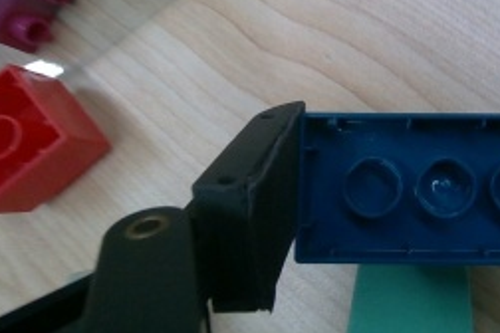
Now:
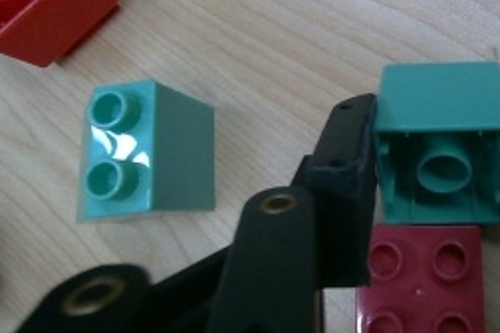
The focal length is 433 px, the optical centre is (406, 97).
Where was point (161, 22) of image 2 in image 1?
[151, 167]
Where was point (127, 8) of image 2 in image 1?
[117, 147]
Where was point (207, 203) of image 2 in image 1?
out of view
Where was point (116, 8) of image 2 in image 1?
[106, 150]
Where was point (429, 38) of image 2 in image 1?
hidden
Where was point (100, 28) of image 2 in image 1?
[89, 167]
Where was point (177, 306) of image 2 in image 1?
on the gripper
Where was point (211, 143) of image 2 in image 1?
hidden
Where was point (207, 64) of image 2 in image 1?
hidden
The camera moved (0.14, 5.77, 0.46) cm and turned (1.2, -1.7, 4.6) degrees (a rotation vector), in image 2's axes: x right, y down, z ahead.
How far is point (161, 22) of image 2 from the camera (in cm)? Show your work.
Match in image 1: (151, 167)
Lens distortion: small
Without the rotation = (151, 167) rotated by (-1.2, 1.7, -4.6) degrees = (174, 195)
Shift in y = 195 - 22 = 173 px
Pixels from centre = 195 - 97 = 98 px
Depth = (focal length * move down - pixels from centre * move ahead) / shift = (433 * 5.77 - 98 * 0.46) / 173 = (2498.41 - 45.08) / 173 = 2453.33 / 173 = 14.2 cm
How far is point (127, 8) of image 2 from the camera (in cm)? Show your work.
Match in image 1: (117, 147)
Lens distortion: small
Without the rotation = (117, 147) rotated by (-1.2, 1.7, -4.6) degrees = (140, 177)
Shift in y = 177 - 8 = 169 px
Pixels from centre = 177 - 97 = 80 px
Depth = (focal length * move down - pixels from centre * move ahead) / shift = (433 * 5.77 - 80 * 0.46) / 169 = (2498.41 - 36.8) / 169 = 2461.61 / 169 = 14.6 cm
